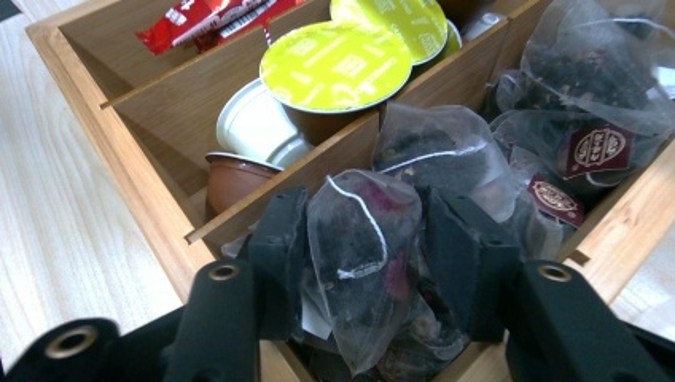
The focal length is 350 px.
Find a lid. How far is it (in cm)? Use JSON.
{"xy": [336, 66], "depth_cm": 11.6}
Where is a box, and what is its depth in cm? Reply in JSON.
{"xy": [147, 99], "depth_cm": 13.0}
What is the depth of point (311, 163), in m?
0.103
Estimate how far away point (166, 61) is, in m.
0.194
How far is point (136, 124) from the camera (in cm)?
13.3
